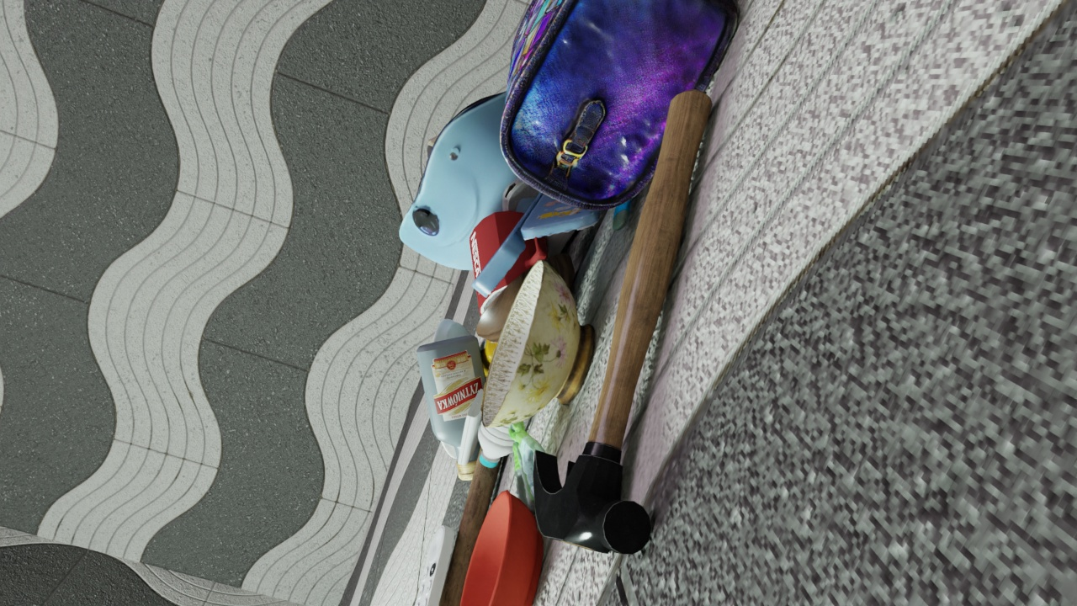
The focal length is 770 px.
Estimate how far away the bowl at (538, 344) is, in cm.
64.6
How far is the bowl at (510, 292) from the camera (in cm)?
75.7
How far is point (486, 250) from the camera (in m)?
0.821
